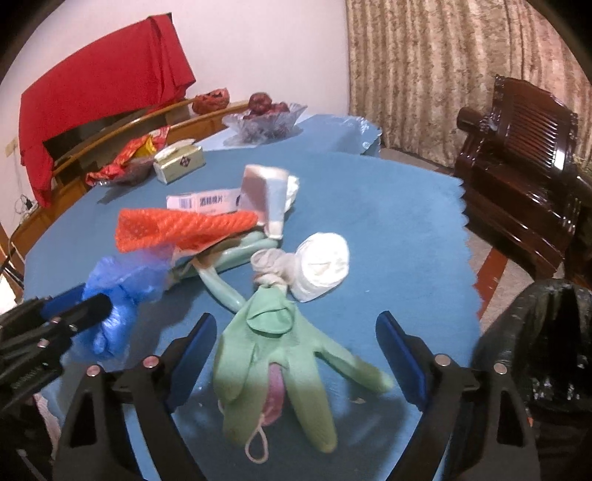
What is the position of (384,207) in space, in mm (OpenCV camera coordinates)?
(123, -63, 297)

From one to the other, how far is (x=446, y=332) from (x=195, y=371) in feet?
0.622

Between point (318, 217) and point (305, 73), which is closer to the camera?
point (318, 217)

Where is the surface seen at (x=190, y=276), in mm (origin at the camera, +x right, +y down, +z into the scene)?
(-114, 26, 227)

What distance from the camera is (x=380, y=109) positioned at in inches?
72.54

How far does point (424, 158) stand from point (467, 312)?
213.2 centimetres

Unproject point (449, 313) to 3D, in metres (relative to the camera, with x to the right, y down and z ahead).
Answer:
(0.141, 0.056, 0.170)

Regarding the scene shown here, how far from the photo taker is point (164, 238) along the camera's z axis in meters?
0.148

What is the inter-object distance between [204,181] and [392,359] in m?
0.466

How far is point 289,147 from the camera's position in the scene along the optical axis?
53.0 centimetres

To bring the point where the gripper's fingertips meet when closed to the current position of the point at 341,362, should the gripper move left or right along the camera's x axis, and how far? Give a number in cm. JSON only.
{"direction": "right", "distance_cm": 3.0}

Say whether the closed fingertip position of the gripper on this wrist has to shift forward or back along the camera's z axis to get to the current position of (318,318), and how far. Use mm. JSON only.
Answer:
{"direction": "forward", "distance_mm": 58}

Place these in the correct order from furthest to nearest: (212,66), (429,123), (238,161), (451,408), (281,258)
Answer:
(429,123), (212,66), (238,161), (281,258), (451,408)

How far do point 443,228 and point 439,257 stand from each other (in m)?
0.063

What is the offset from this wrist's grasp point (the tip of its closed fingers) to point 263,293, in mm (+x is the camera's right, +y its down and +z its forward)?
(-25, -5, 40)

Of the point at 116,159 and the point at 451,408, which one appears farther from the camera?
the point at 116,159

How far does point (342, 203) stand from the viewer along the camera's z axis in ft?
1.019

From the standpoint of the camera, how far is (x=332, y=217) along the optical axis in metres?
0.289

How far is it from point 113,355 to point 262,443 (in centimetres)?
12.4

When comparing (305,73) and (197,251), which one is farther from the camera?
(305,73)

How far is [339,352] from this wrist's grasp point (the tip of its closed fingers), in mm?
45

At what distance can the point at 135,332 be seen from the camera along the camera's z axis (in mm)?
185

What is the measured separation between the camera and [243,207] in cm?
26.8

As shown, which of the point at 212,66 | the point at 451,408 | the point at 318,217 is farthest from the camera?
the point at 212,66

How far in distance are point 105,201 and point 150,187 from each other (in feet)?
0.680

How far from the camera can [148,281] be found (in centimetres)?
13.7

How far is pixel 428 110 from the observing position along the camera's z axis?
4.800 feet
